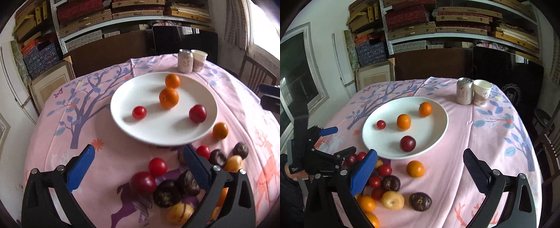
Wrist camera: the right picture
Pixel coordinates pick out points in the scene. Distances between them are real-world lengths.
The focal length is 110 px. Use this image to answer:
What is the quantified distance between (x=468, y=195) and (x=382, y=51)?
153.2cm

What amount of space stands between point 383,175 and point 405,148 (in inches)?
3.11

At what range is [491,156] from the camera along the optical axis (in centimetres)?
20.5

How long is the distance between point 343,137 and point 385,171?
25.6 centimetres

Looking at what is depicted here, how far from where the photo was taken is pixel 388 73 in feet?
3.786

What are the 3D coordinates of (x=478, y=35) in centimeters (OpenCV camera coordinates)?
(57.1, -83.2, 71.7)

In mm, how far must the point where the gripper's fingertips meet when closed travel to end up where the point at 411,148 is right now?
113

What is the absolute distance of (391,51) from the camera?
1.065 metres

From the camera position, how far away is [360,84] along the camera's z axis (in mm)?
1303

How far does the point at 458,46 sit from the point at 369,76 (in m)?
1.141

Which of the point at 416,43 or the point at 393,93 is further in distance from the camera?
the point at 416,43

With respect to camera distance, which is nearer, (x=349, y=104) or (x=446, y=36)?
(x=349, y=104)

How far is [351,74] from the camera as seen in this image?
123.4 cm

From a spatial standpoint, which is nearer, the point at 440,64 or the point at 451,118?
the point at 451,118

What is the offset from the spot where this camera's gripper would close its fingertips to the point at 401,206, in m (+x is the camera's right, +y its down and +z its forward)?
(-0.036, 0.123, 0.020)

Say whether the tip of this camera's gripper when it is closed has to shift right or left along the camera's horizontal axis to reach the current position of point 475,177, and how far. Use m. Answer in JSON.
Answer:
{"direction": "right", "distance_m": 0.048}

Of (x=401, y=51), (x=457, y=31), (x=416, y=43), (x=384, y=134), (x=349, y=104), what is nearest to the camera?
(x=384, y=134)

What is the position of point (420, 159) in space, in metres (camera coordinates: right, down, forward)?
(-0.001, 0.094, 0.243)

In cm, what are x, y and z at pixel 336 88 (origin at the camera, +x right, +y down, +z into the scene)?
(-111.6, -41.0, 105.1)

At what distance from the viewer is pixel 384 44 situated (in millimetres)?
1061

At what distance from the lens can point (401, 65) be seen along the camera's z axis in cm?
112.3

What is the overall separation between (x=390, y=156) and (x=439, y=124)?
15.8 centimetres

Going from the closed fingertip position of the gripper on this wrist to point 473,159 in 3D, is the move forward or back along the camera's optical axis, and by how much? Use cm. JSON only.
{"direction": "back", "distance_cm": 4.3}

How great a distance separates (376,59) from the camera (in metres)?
1.218

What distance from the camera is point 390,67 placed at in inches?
43.97

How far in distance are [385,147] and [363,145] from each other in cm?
8.8

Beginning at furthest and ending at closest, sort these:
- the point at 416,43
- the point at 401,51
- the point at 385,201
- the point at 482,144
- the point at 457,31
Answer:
the point at 401,51 → the point at 416,43 → the point at 457,31 → the point at 482,144 → the point at 385,201
